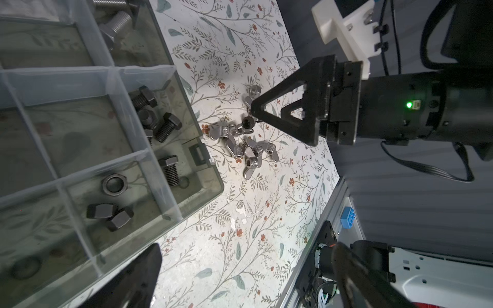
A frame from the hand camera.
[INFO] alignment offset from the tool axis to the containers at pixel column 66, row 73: Left 0.14 m, then up 0.08 m
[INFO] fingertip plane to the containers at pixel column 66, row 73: 0.09 m
